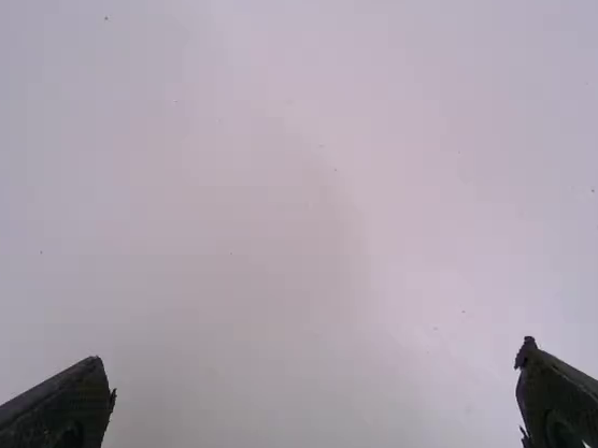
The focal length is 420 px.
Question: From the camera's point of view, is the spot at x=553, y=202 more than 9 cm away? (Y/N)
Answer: Y.

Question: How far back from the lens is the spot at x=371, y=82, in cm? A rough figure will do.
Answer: About 20 cm.

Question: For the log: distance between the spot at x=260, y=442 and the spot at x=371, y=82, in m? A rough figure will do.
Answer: About 0.16 m.

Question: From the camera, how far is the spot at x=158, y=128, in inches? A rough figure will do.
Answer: About 8 in.

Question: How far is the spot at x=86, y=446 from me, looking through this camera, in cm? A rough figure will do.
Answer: About 9 cm.

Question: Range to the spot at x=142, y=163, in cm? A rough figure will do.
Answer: About 19 cm.

